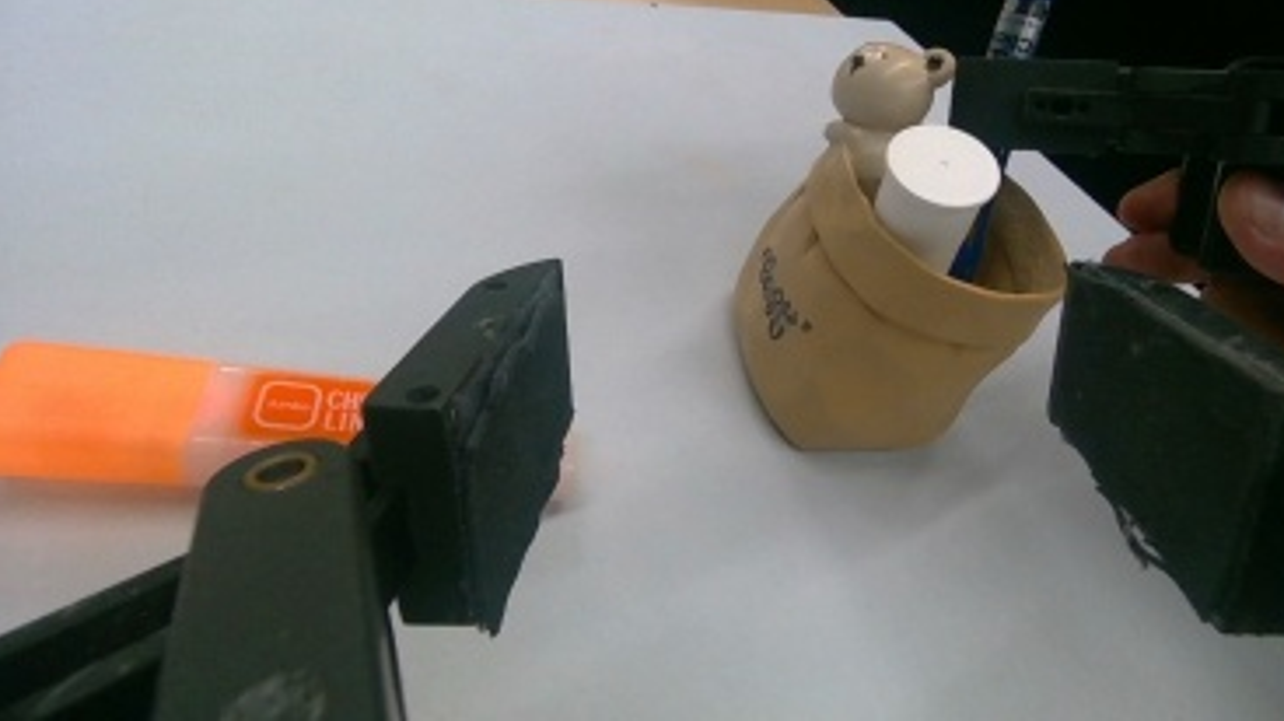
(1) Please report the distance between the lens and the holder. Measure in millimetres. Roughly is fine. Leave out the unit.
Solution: 196
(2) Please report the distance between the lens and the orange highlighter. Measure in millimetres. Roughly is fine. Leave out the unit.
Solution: 151
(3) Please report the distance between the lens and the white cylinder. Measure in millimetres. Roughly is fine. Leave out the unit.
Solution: 174
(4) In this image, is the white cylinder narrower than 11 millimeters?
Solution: no
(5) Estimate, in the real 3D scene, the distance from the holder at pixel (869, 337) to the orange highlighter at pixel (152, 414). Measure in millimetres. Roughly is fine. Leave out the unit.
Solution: 159
